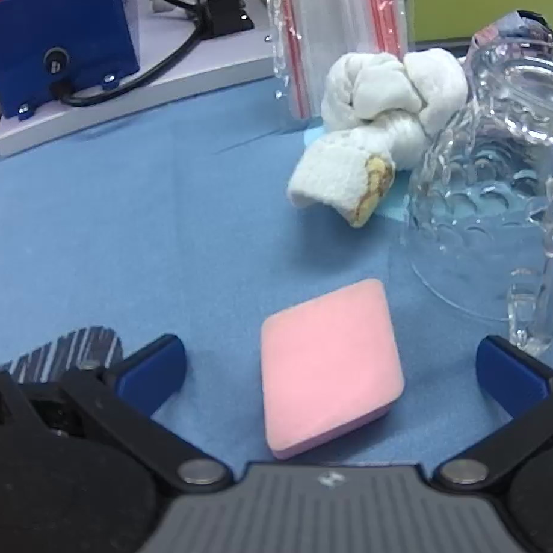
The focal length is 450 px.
Input: Poking the blue cloth at (159, 221) so it moves away from the image's vertical centre line: right or left side?
[A] left [B] right
Output: B
Input: If we cropped this photo down to only its right half, would the part of the blue cloth at (159, 221) still be in it?
[A] no [B] yes
Output: A
